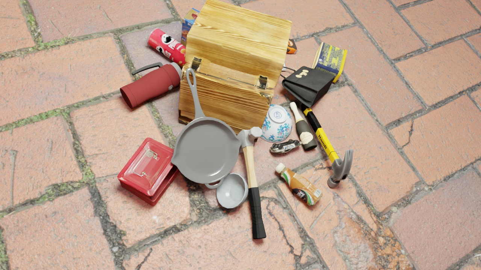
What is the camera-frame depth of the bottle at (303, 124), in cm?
121.1
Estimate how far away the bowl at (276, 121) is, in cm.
118.1
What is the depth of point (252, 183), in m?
1.02
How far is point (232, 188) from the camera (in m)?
1.01
